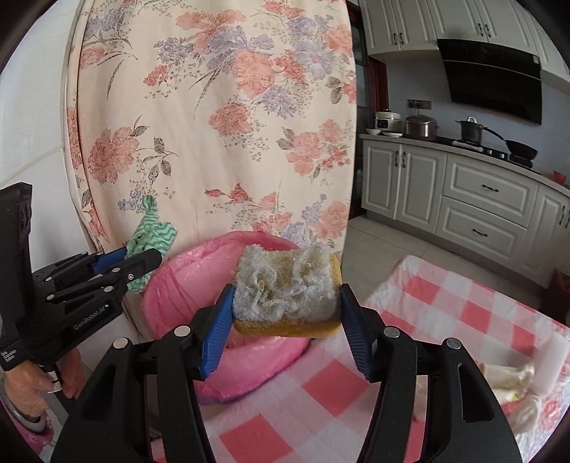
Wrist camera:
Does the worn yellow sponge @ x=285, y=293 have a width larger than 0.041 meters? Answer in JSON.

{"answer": true}

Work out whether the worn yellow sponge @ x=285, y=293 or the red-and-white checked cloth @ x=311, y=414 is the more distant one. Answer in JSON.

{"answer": "red-and-white checked cloth"}

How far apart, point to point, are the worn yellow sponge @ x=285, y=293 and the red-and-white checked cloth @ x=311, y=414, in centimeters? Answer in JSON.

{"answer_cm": 17.2}

